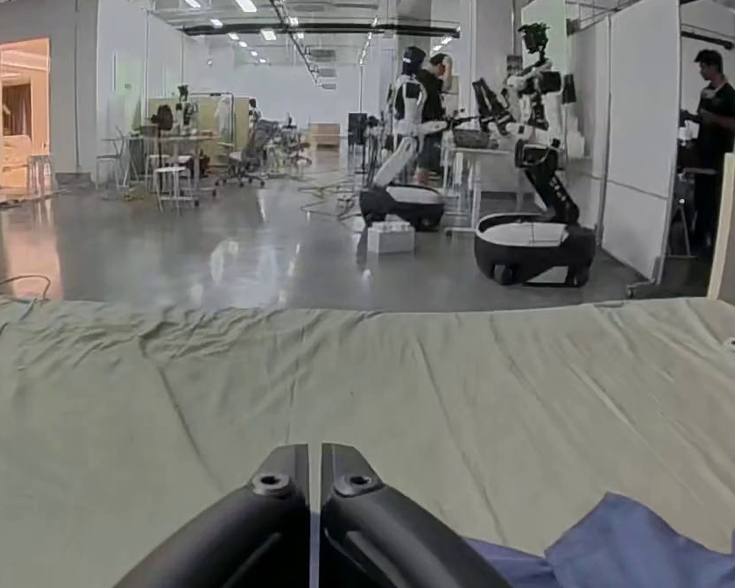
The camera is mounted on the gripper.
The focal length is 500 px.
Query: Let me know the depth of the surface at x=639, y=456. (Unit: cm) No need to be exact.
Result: It's about 59 cm away.
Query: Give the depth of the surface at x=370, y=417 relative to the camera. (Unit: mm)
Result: The surface at x=370, y=417 sits about 688 mm away.
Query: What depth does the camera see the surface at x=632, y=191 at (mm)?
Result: 3007 mm.
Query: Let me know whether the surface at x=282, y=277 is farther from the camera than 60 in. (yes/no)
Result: Yes.
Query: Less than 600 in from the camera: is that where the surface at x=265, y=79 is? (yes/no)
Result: Yes.
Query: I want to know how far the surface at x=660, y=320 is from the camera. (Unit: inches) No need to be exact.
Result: It's about 41 in away.
